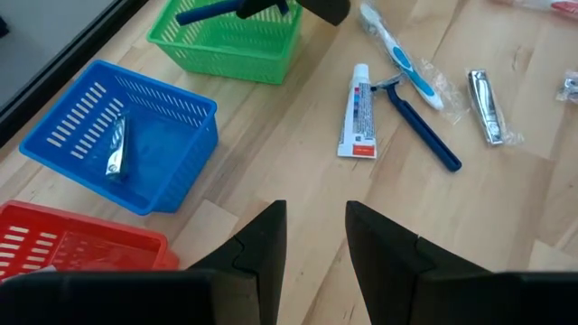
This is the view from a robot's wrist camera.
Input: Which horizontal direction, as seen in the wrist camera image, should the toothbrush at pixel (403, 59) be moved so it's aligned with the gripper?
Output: left
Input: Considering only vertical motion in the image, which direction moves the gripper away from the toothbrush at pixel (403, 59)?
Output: down
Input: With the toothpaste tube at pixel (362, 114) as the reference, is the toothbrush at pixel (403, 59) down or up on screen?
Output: up
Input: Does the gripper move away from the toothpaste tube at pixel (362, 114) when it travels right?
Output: no
